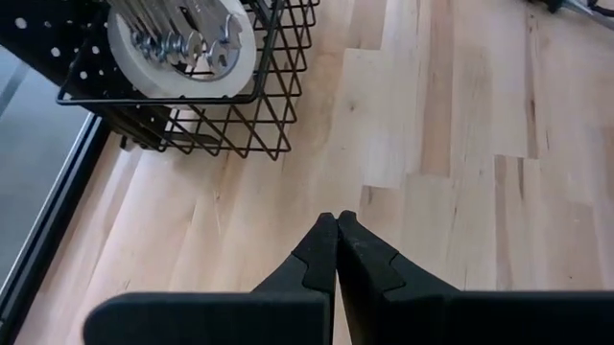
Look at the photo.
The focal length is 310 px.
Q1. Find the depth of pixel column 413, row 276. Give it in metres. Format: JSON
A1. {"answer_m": 0.064}

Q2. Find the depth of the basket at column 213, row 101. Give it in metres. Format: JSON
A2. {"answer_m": 0.209}

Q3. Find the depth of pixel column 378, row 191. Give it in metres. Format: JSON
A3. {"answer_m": 0.325}

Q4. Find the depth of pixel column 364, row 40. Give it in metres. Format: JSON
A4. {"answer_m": 0.399}

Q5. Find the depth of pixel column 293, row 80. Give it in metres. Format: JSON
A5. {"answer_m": 0.352}

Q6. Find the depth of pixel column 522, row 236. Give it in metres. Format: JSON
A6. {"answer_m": 0.293}

